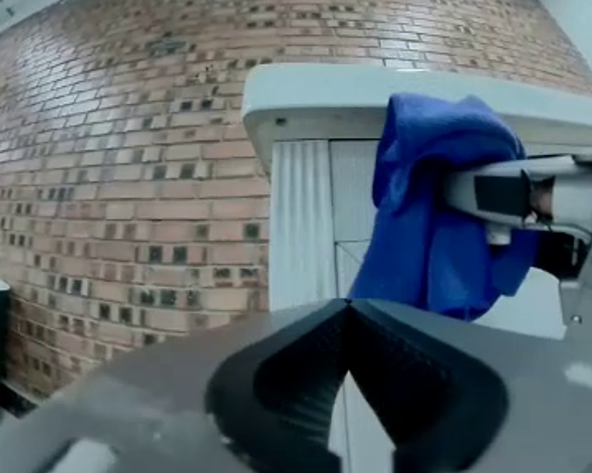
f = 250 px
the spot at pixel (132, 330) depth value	26.4 in.
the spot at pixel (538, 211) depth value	3.2 in.
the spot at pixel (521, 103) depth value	6.0 in.
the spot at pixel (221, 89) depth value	29.8 in.
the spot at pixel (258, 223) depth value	26.8 in.
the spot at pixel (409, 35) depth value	29.3 in.
